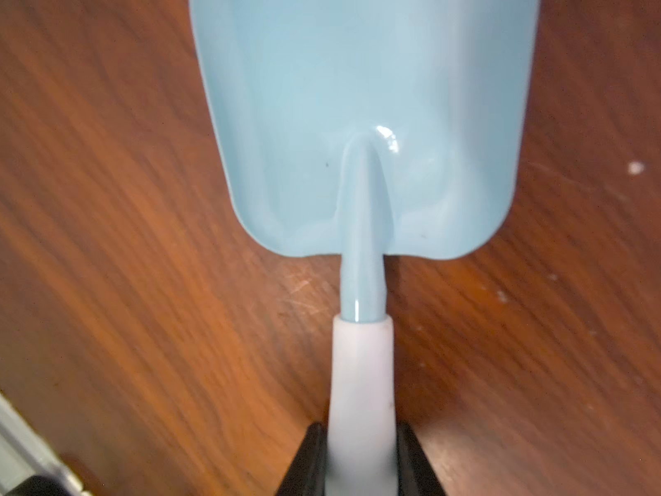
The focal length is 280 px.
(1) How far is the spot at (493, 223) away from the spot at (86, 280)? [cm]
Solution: 14.0 centimeters.
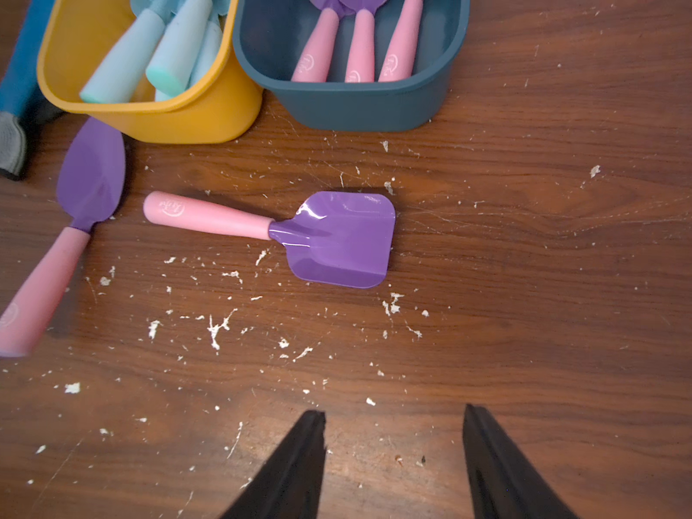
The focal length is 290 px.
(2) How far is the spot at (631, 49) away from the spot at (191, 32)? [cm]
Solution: 38.2 centimeters.
